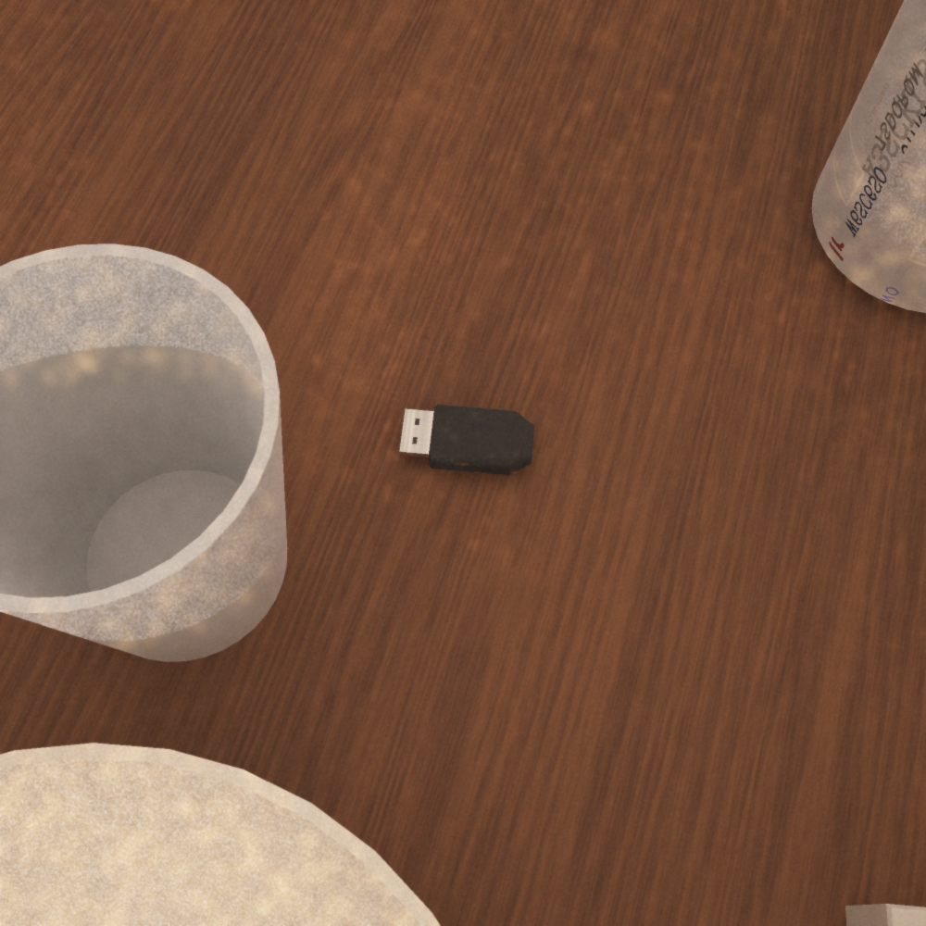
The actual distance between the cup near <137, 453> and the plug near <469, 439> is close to 9 cm.
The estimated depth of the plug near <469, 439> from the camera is 30 cm.
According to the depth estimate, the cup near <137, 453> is 29 cm from the camera.
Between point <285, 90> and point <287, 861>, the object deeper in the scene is point <285, 90>.
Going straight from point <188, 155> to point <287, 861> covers 24 cm.
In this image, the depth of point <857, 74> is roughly 37 cm.
